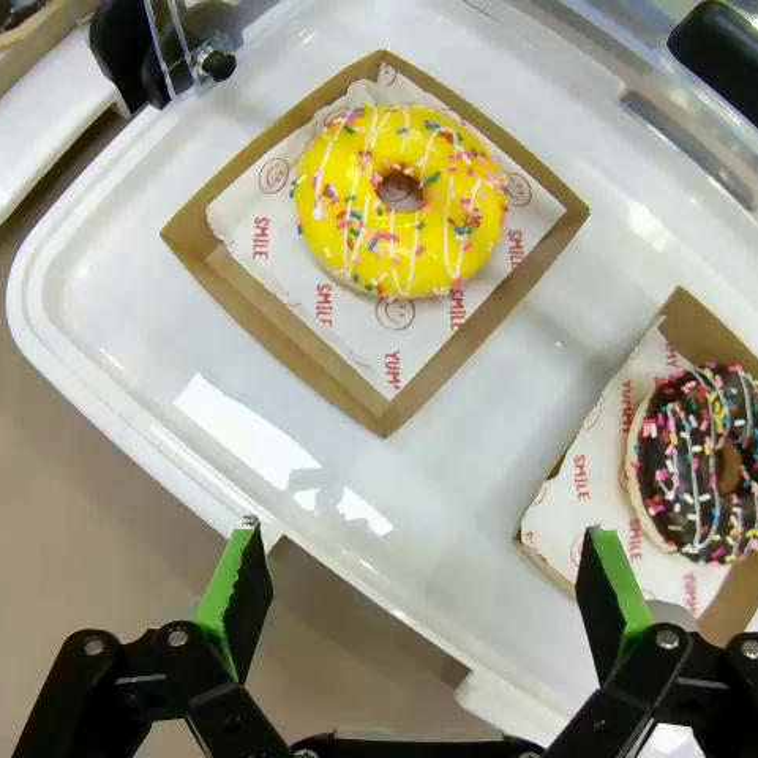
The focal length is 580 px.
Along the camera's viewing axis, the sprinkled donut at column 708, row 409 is 22.6 cm out.
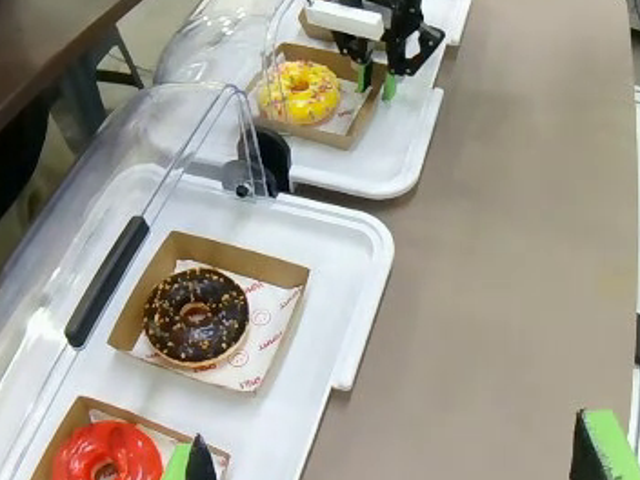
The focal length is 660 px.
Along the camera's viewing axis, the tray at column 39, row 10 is 54.3 cm out.
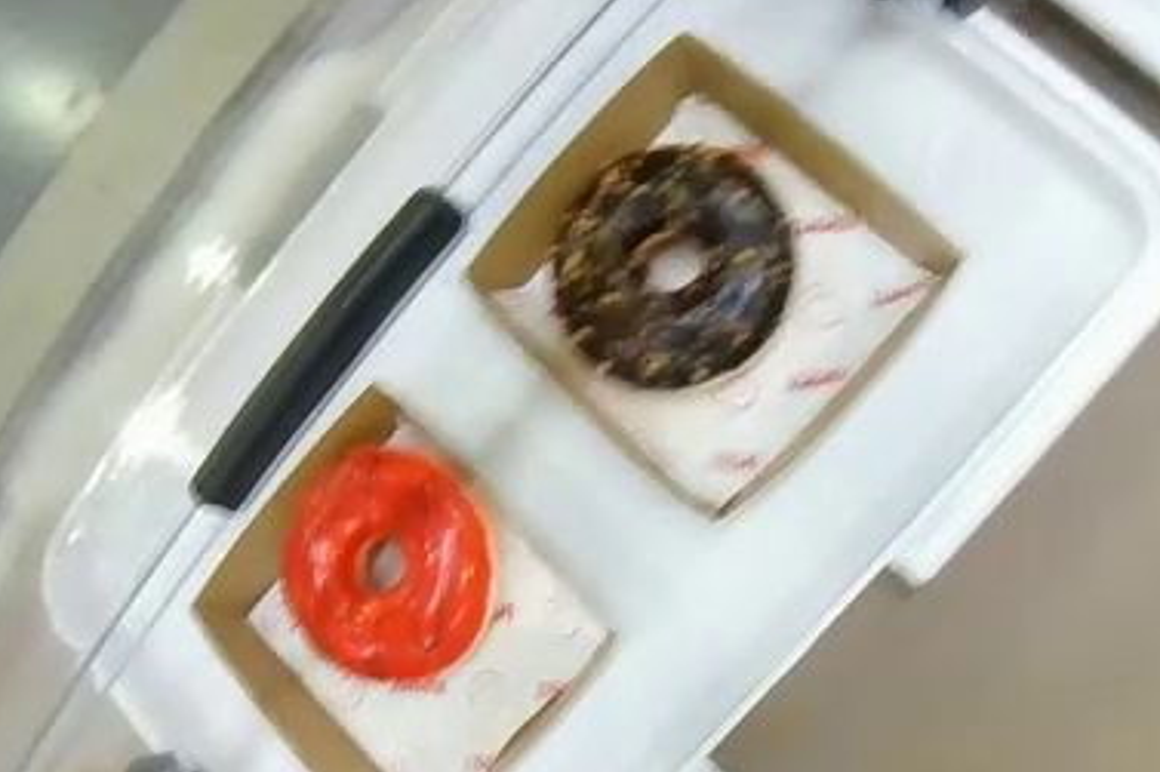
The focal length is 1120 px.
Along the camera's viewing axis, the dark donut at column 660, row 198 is 39.8 cm out.
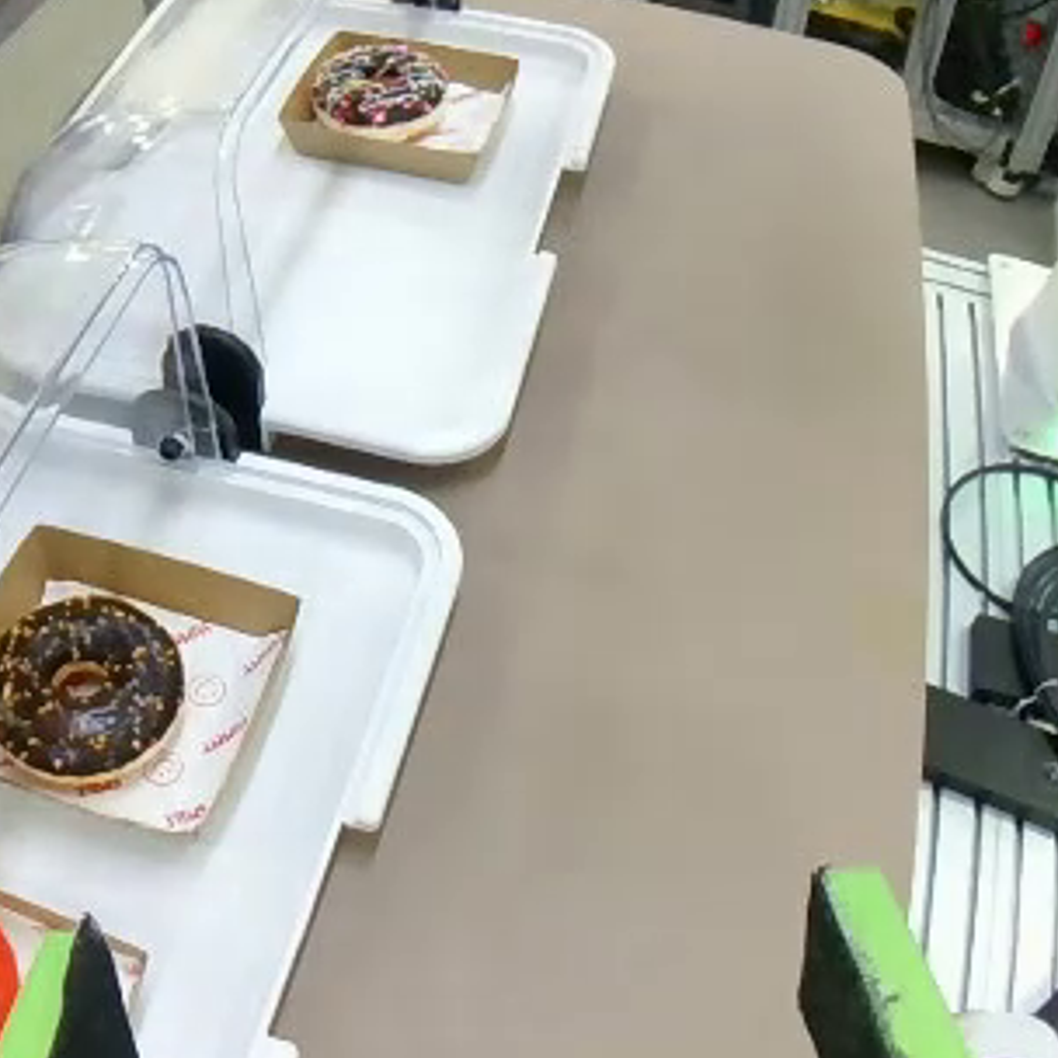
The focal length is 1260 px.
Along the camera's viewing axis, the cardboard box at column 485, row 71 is 86.9 cm out.
